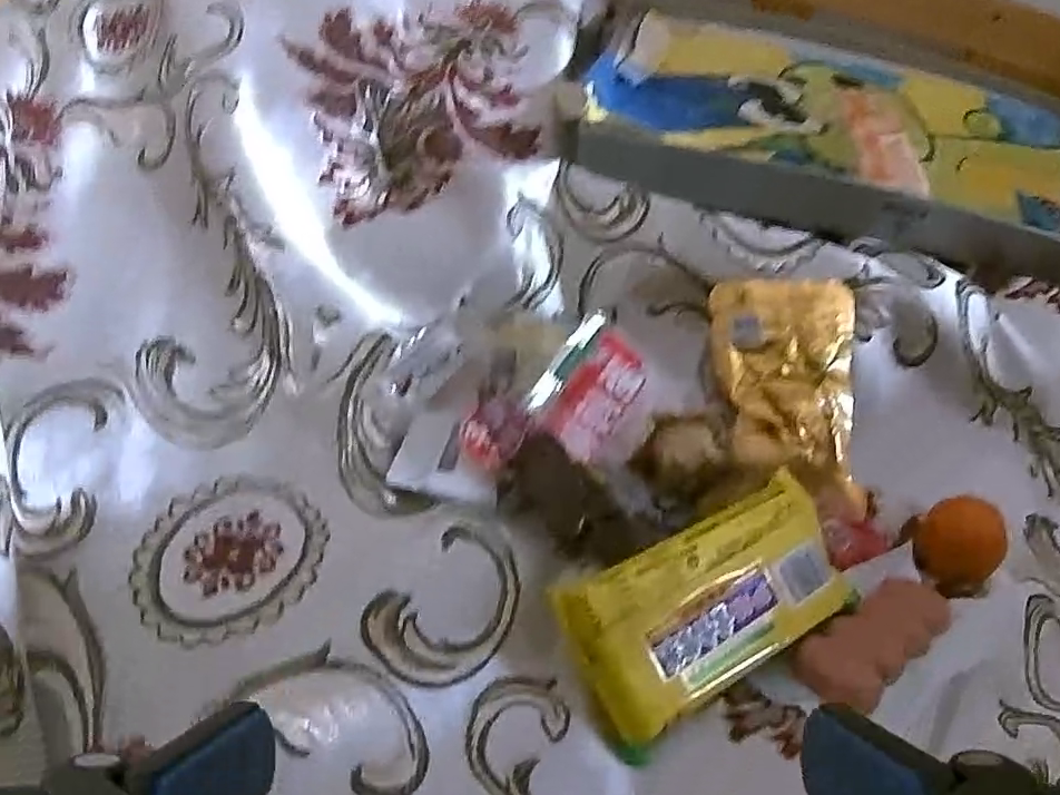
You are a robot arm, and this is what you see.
In order to be centred horizontally, the gold packet at column 783, row 337 would have to be shifted to the left.
Seen from the camera, the offset of the yellow packet at column 665, row 629 from the gold packet at column 783, row 337 is 0.061 metres left, 0.106 metres down and 0.074 metres back.
